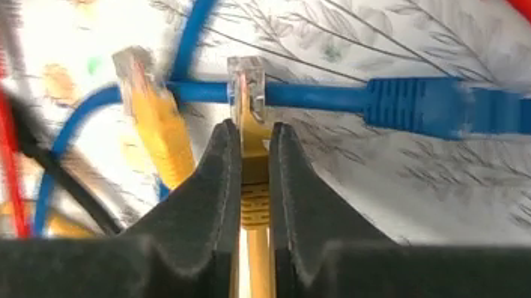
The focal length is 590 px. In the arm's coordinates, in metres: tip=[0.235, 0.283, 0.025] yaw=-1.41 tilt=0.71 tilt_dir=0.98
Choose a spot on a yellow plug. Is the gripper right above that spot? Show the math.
Yellow plug: at (152, 109)
Going straight down, the gripper lands at: (281, 122)
Offset right in the image ≈ -0.027 m
Offset up in the image ≈ 0.005 m
Image right, in the arm's axes = (cos(yaw), sin(yaw)) = (cos(-1.41), sin(-1.41)) = (0.160, -0.987)
Image up, in the arm's axes = (-sin(yaw), cos(yaw)) = (0.987, 0.160)
Move = offset right × image right + offset up × image up = -0.027 × (0.160, -0.987) + 0.005 × (0.987, 0.160) = (0.001, 0.027) m
Goal = tip + move = (0.235, 0.283) + (0.001, 0.027) = (0.236, 0.310) m
Distance to move = √(0.001² + 0.027²) = 0.027 m
Lined up (within 0.02 m)? 0.027 ≥ 0.02, so no
